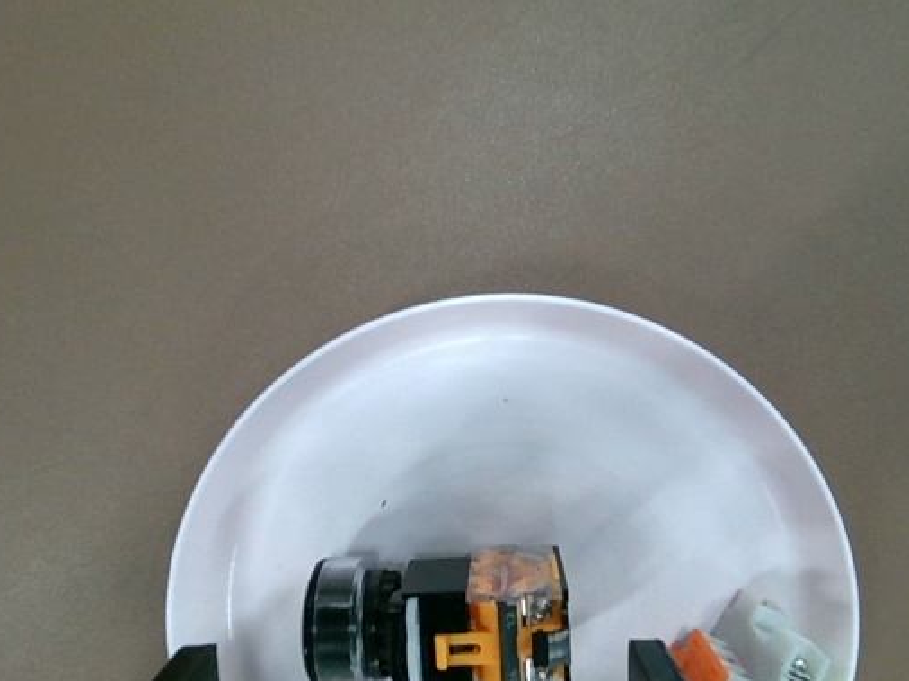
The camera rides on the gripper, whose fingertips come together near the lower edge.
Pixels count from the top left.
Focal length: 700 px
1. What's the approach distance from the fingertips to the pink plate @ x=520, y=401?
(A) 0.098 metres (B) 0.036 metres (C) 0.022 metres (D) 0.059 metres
(B)
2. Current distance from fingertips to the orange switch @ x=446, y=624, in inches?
0.4 inches.
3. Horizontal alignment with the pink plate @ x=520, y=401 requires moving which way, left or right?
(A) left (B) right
(B)
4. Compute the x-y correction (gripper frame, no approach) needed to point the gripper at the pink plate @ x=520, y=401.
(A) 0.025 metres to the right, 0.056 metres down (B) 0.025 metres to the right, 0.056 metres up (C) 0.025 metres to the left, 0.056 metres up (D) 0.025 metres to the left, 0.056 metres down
(B)
